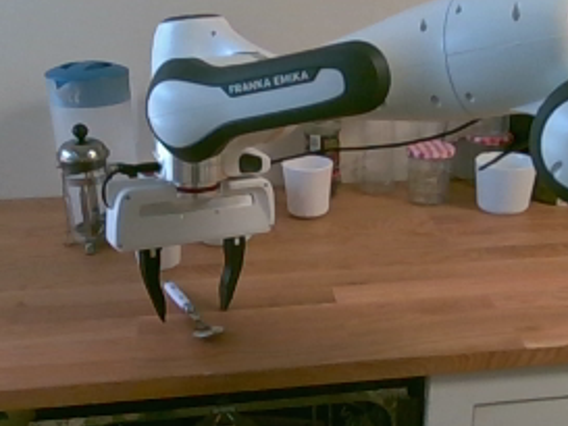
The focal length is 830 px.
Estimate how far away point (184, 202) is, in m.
0.949
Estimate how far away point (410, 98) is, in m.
0.706
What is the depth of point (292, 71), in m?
0.715
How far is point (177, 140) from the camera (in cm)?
78.2
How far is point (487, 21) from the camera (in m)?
0.654
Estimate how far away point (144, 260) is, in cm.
96.1
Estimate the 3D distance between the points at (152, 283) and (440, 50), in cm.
45.8
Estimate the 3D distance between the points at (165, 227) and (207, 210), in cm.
5.3
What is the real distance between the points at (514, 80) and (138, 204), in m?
0.452
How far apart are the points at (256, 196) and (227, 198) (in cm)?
3.6
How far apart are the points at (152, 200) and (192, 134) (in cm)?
17.5
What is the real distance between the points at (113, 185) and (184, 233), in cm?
9.8
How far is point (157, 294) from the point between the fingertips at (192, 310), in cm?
6.1
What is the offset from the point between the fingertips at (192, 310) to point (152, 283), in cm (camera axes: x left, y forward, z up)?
3.8, -5.3, 3.4
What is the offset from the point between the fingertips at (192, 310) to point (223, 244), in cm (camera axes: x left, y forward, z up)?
-4.0, -1.3, 8.2
